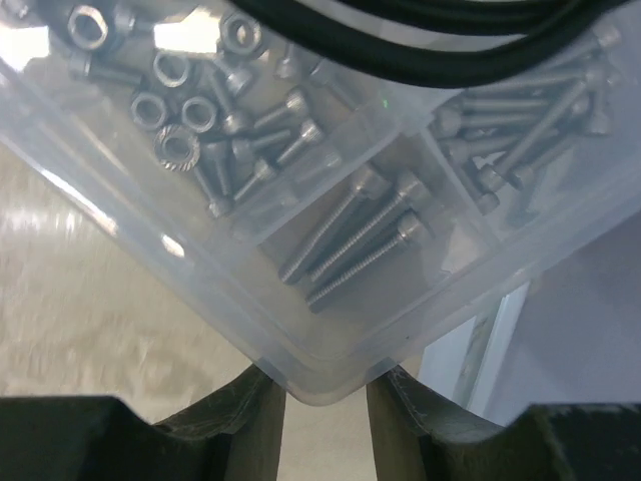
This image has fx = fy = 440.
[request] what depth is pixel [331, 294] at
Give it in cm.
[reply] 15.1cm
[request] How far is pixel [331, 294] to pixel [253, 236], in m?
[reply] 0.033m
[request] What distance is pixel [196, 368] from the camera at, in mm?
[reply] 168mm
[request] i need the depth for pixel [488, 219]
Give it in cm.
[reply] 14.8cm
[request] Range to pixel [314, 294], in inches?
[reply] 5.9in
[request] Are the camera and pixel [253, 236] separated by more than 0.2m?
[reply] no
